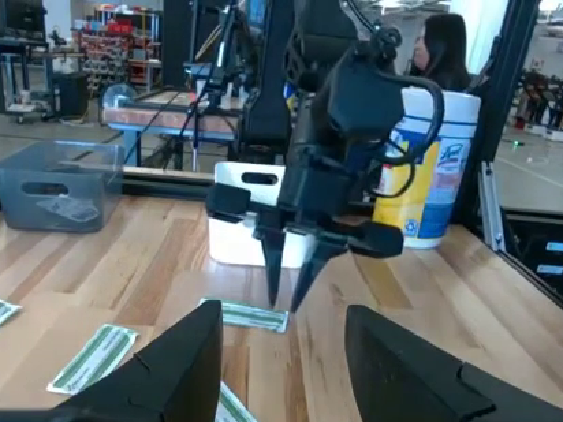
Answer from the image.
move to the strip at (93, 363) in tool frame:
Left 5.5 in, then down 6.0 in, then forward 8.1 in.
